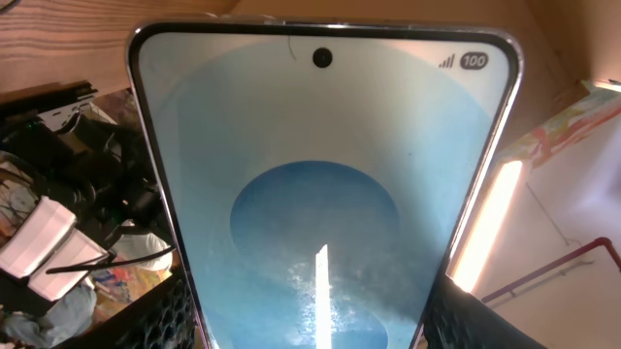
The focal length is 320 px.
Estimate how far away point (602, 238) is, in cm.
207.1
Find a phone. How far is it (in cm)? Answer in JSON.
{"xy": [322, 125], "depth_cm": 6.3}
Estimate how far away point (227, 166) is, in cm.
6.8
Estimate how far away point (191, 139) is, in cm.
6.6
